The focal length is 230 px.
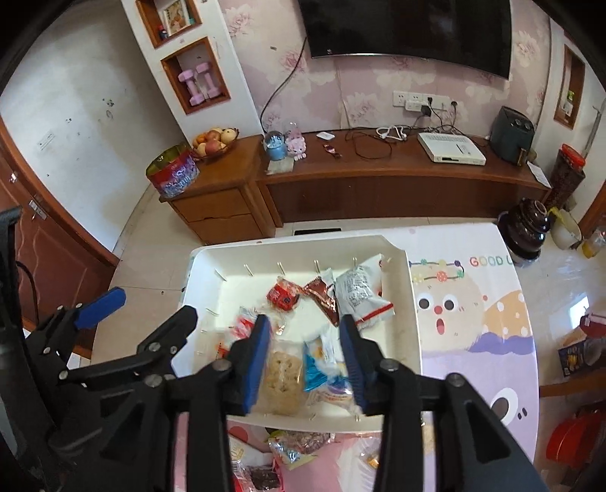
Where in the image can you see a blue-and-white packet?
[322,363]

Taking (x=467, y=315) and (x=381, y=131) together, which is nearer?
(x=467, y=315)

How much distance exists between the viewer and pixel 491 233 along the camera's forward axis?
0.35m

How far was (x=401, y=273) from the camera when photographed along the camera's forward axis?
284 mm

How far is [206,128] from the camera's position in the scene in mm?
1049

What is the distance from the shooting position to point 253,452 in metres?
0.24

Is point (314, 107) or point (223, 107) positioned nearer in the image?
point (223, 107)

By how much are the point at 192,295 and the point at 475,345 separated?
444 mm

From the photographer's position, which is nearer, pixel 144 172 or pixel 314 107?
pixel 314 107

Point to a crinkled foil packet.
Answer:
(299,445)

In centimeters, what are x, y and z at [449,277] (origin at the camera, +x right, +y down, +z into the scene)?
(24.3, 2.9, 33.1)

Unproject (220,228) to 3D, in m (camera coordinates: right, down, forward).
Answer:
(-0.452, -0.176, 1.187)

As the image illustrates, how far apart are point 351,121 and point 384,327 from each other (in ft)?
3.90

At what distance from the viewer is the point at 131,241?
5.364 feet

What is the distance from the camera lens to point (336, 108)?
1.05 m

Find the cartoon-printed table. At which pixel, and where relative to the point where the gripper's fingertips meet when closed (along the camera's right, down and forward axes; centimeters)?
[474, 341], offset (26.0, 8.8, 14.0)

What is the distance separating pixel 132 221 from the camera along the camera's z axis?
1705 millimetres

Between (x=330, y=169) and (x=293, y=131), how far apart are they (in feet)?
1.02

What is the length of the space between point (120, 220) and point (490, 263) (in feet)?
7.84

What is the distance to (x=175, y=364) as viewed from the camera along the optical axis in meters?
0.26
